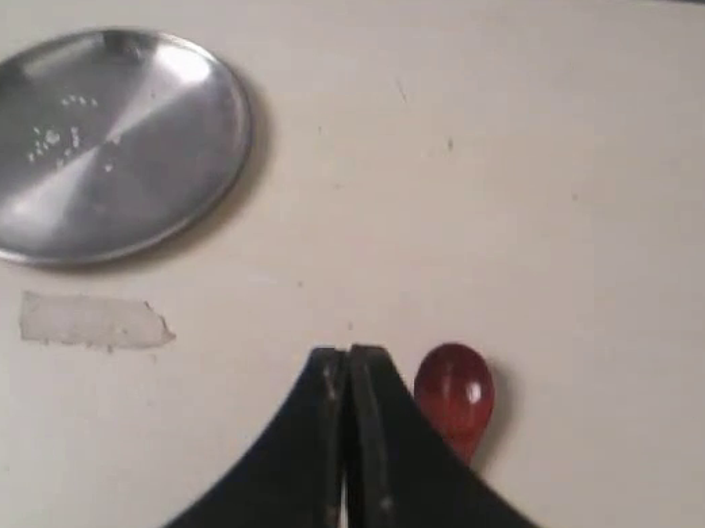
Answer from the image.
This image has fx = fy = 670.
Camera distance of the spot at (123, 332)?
The camera is 37.3 centimetres from the spot at (123, 332).
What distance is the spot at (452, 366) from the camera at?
Depth: 33.9 centimetres.
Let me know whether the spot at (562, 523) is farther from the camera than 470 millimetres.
No.
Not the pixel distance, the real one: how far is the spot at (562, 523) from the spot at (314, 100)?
Best guess: 29.7 centimetres.
